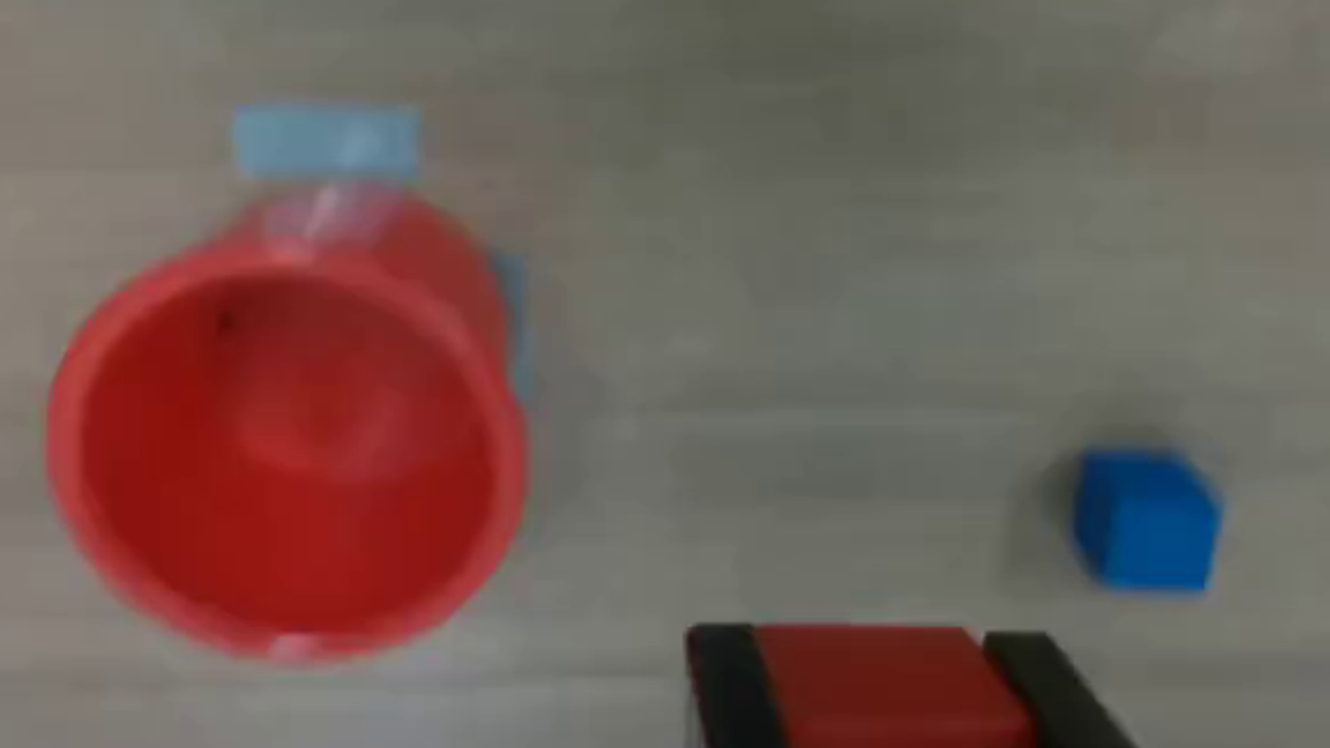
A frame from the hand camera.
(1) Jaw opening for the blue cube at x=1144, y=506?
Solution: 3.5 centimeters wide.
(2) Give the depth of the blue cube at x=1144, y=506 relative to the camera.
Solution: Roughly 33.8 centimeters.
